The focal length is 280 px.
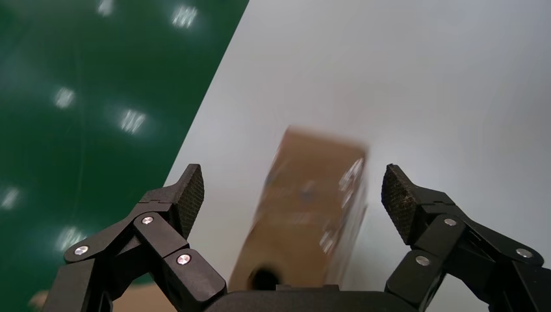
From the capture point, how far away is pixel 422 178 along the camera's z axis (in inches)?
14.66

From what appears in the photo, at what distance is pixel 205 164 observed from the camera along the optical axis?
0.44 metres

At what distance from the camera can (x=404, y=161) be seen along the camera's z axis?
14.97 inches
